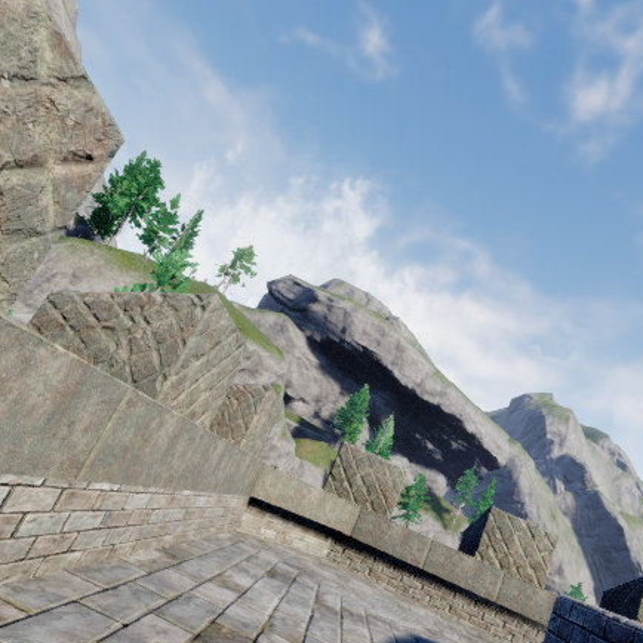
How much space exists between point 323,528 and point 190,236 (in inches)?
2632

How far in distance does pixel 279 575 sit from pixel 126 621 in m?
2.97

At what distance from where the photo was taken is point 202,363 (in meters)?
4.06

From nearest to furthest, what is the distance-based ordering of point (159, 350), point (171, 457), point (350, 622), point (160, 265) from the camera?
point (171, 457) < point (159, 350) < point (350, 622) < point (160, 265)

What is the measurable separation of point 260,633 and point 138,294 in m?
2.66

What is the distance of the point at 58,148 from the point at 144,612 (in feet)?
7.63

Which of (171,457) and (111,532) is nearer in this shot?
(111,532)

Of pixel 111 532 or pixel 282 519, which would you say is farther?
pixel 282 519

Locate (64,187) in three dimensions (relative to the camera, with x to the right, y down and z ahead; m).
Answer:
(-1.04, -0.52, 2.10)

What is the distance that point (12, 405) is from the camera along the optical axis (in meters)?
1.82

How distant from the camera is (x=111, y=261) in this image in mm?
42395

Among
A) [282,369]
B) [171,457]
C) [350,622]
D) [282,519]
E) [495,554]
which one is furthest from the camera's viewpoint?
[282,369]

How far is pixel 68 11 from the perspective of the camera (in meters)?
84.1

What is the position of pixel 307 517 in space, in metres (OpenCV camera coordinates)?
(-0.22, 3.19, 7.31)

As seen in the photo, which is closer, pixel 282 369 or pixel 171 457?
pixel 171 457

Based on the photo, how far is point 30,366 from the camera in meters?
1.84

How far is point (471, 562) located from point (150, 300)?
22.6 feet

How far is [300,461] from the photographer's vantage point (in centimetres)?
6564

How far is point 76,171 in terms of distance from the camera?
2.13 metres

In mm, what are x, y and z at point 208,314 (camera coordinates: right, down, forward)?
(-882, -21, 3859)

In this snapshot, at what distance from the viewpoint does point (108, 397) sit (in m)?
2.40

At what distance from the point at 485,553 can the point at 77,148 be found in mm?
8574

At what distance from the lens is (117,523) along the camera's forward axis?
3.03 meters
